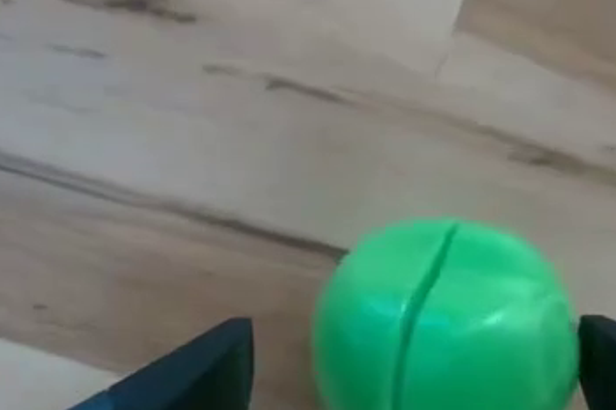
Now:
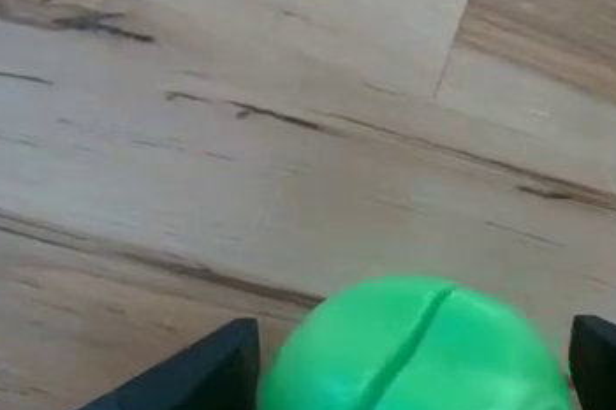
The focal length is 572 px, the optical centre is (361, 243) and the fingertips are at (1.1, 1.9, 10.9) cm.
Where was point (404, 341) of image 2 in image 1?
[431, 264]
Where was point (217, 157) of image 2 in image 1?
[249, 124]
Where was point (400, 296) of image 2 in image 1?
[421, 234]
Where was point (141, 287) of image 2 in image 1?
[181, 237]
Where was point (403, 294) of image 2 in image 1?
[424, 233]
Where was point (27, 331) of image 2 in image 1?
[80, 274]
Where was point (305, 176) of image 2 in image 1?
[326, 142]
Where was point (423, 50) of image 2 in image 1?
[427, 35]
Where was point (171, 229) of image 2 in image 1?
[209, 187]
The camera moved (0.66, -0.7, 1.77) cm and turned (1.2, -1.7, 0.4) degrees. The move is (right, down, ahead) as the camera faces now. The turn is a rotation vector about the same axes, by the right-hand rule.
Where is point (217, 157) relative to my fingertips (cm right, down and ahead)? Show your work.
In image 1: (249, 124)
Lens distortion: small
With the camera's turn undone = (249, 124) rotated by (-1.2, 1.7, -0.4) degrees = (266, 138)
Shift in x = 266 - 217 = 49 px
Pixels from centre = 266 - 361 = -95 px
Depth = (focal length * move right - pixels from centre * move ahead) / shift = (572 * 0.66 - (-95) * 1.77) / 49 = (377.52 - (-168.15)) / 49 = 545.67 / 49 = 11.1 cm
Right of the camera = (x - centre x) * depth / focal length = (217 - 361) * 11.1 / 572 = -2.8 cm
Down from the camera = (y - centre y) * depth / focal length = (157 - 243) * 11.1 / 572 = -1.7 cm
Offset = (right, down, depth) - fingertips = (-2.8, -1.7, 11.1) - (1.1, 1.9, 10.9) = (-3.9, -3.6, 0.2) cm
If I closed now, would that point be between the fingertips? no
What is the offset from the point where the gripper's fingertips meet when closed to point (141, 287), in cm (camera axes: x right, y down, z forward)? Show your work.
In image 1: (181, 237)
Lens distortion: small
With the camera's turn undone = (181, 237) rotated by (-1.2, 1.7, -0.4) degrees = (199, 250)
Shift in x = 199 - 141 = 58 px
Pixels from centre = 199 - 361 = -162 px
Depth = (focal length * move right - pixels from centre * move ahead) / shift = (572 * 0.66 - (-162) * 1.77) / 58 = (377.52 - (-286.74)) / 58 = 664.26 / 58 = 11.5 cm
Right of the camera = (x - centre x) * depth / focal length = (141 - 361) * 11.5 / 572 = -4.4 cm
Down from the camera = (y - centre y) * depth / focal length = (287 - 243) * 11.5 / 572 = 0.9 cm
Offset = (right, down, depth) - fingertips = (-4.4, 0.9, 11.5) - (1.1, 1.9, 10.9) = (-5.5, -1.0, 0.6) cm
If I closed now, would that point be between the fingertips? no
